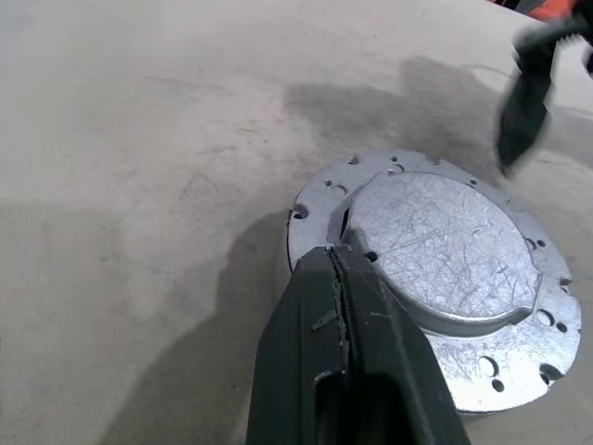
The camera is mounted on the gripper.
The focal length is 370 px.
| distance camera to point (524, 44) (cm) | 19.0 |
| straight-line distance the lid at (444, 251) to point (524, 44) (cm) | 15.4 |
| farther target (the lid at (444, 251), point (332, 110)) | point (332, 110) |
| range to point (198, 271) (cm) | 13.5 |
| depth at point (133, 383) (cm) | 10.7 |
